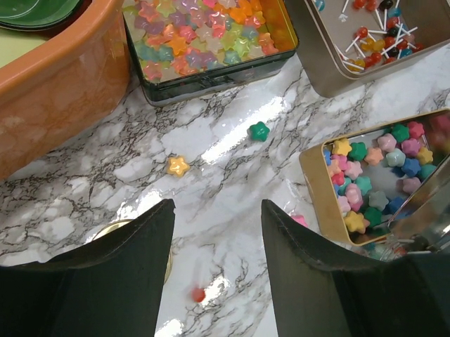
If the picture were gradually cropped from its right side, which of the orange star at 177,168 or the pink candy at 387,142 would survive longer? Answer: The orange star
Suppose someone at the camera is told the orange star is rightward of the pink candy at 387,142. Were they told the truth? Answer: No
